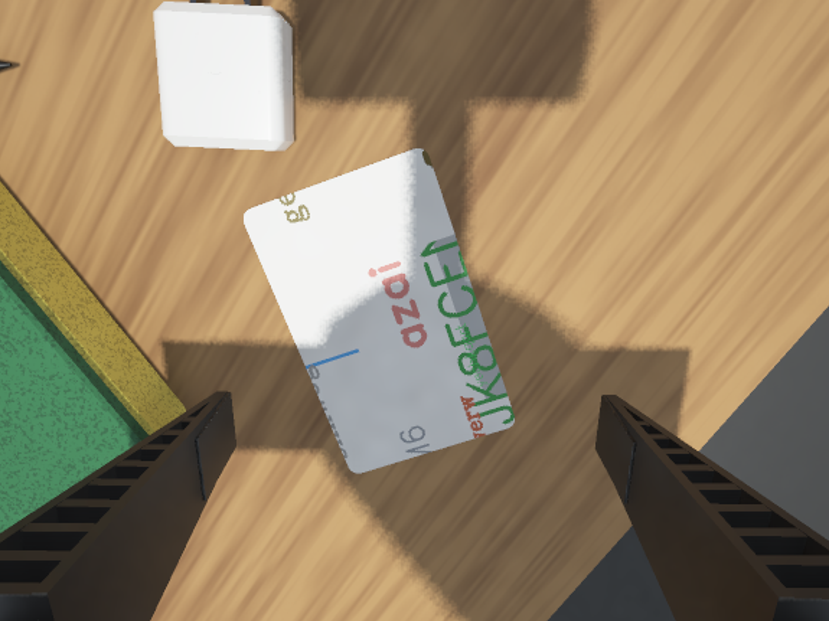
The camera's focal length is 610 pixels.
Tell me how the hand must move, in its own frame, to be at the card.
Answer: left: 10 mm, then up: 26 mm, then forward: 16 mm
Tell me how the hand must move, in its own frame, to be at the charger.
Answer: left: 44 mm, then up: 88 mm, then forward: 4 mm
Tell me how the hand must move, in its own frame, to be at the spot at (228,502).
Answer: left: 61 mm, then down: 37 mm, then forward: 15 mm
